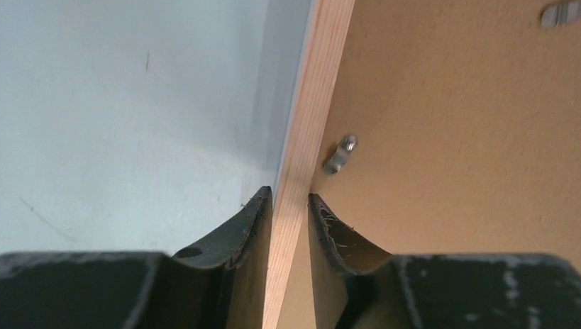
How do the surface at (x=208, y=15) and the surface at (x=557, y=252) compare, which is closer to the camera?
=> The surface at (x=208, y=15) is in front.
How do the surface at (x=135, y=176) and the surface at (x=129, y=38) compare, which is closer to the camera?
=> The surface at (x=129, y=38) is in front.
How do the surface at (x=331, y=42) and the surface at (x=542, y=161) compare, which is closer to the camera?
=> The surface at (x=331, y=42) is in front.
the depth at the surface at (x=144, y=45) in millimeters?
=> Roughly 135 millimetres.
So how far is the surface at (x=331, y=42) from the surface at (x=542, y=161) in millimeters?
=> It's about 131 millimetres.
